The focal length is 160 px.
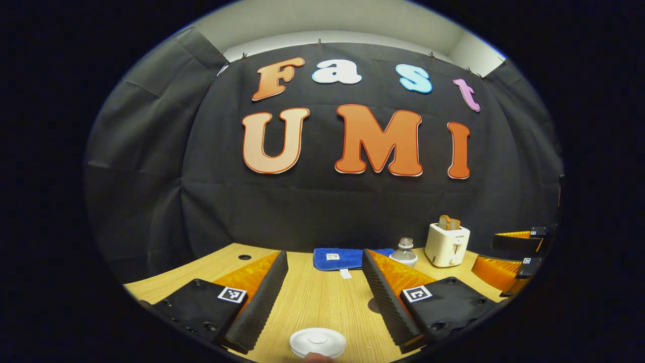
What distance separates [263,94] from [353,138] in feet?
1.76

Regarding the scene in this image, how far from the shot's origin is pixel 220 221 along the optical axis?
660 mm

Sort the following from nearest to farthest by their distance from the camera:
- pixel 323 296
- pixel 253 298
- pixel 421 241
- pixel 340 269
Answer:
pixel 253 298
pixel 323 296
pixel 340 269
pixel 421 241

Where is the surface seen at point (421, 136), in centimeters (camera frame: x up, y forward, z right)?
(22.7, 56.0, 41.7)

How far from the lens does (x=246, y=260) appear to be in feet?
1.74

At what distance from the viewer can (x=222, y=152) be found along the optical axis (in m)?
0.66

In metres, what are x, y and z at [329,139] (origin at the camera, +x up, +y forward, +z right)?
(0.206, 0.626, 0.028)

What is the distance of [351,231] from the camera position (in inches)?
24.94

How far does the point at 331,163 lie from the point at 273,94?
0.50m

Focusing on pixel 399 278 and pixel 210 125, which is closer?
pixel 399 278

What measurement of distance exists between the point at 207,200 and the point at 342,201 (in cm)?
63.9

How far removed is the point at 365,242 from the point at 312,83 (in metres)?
0.87

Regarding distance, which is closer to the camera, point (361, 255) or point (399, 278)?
point (399, 278)

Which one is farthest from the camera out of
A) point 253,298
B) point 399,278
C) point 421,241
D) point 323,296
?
point 421,241

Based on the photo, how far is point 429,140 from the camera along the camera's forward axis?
56.0cm

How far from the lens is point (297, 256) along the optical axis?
636mm

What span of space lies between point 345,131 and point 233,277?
24.88 inches

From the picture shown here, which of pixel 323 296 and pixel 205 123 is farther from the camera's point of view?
pixel 205 123

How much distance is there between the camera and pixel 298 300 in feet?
1.06

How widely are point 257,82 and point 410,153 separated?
86.7 centimetres

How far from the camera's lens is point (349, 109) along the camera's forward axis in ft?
1.97

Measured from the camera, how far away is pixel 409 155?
56.5cm

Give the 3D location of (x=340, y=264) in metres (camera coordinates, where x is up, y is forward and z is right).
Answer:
(-0.339, 0.528, 0.067)
